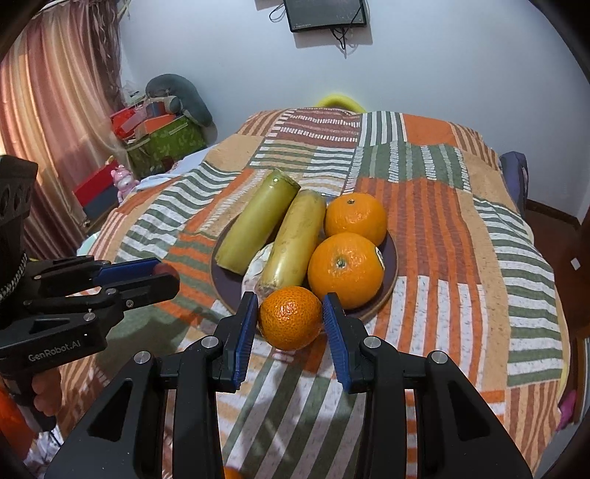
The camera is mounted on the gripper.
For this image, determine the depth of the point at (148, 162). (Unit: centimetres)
It's 128.6 cm away.
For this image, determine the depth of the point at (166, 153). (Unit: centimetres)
It's 124.5 cm away.
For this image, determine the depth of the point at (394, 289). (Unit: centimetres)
It's 19.5 cm away.
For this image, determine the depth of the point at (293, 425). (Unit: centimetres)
It's 13.0 cm away.
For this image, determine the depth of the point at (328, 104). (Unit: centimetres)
It's 107.9 cm away.
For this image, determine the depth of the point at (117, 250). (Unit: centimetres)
It's 30.7 cm away.
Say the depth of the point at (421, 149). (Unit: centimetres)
About 34.6 cm from the camera.
